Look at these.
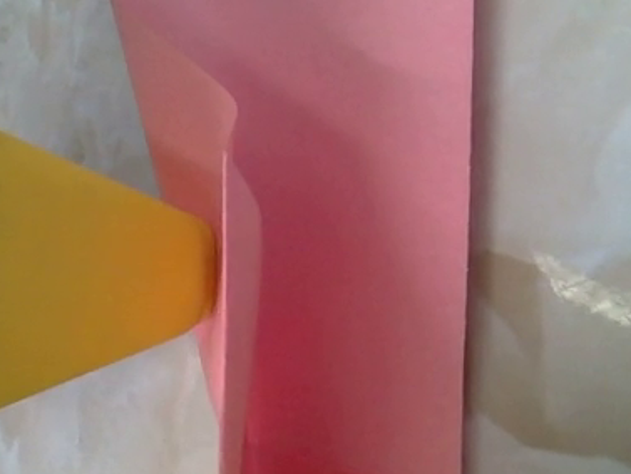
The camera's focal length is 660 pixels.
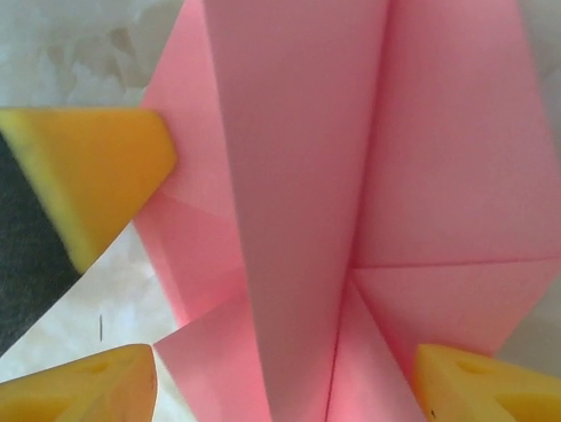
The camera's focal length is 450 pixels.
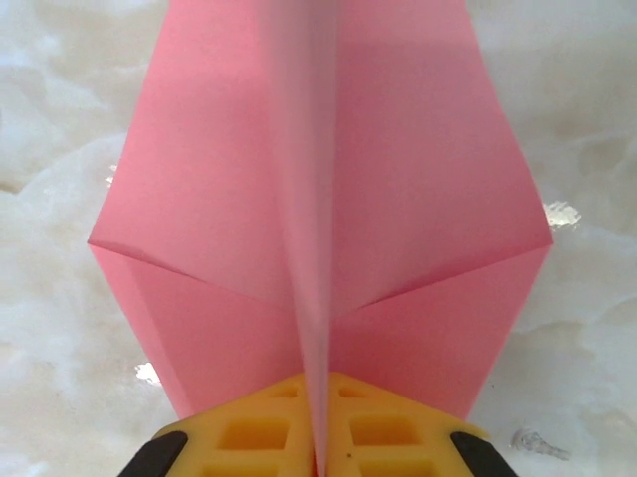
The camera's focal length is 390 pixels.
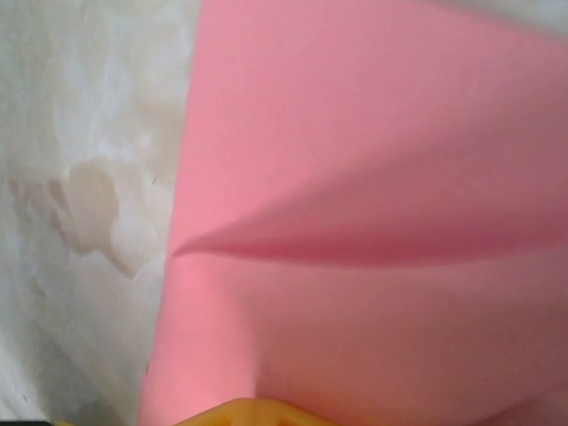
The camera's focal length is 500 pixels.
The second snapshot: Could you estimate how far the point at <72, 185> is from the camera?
9 cm
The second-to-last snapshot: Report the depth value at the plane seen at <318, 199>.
9 cm
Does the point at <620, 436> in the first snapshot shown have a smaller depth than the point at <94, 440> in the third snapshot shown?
yes
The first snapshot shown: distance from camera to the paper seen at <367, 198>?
10 cm
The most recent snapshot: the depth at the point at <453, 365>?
6 cm
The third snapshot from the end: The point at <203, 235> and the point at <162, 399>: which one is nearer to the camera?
the point at <203, 235>
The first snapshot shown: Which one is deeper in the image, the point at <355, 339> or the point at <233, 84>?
the point at <233, 84>
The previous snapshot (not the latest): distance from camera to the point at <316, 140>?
8 cm
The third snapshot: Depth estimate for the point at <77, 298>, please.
10 cm
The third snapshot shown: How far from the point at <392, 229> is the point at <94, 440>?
9 cm
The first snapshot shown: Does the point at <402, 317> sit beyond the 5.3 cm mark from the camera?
yes
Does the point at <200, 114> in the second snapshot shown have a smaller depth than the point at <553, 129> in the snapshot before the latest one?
no
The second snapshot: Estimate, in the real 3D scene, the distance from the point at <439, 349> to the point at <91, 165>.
8 cm
